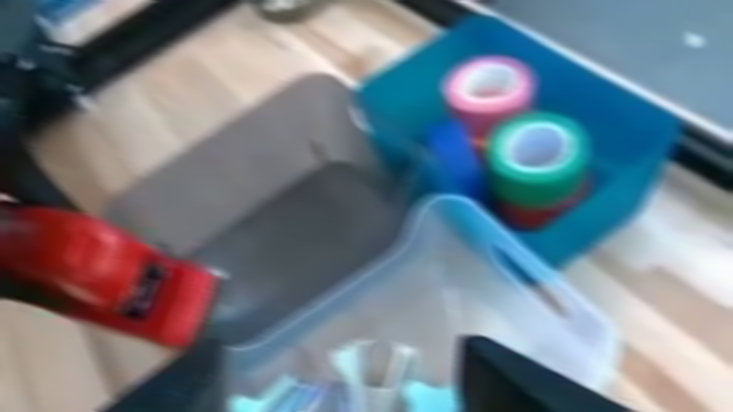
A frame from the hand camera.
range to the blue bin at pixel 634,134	16.7 inches
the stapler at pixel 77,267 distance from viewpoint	9.4 inches
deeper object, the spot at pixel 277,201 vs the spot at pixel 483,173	The spot at pixel 277,201
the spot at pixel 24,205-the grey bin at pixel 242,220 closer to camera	The spot at pixel 24,205
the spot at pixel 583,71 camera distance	17.3 inches
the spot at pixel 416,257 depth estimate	16.7 inches
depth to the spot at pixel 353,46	24.5 inches
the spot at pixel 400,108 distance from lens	19.6 inches
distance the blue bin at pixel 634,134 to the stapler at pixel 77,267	13.5 inches
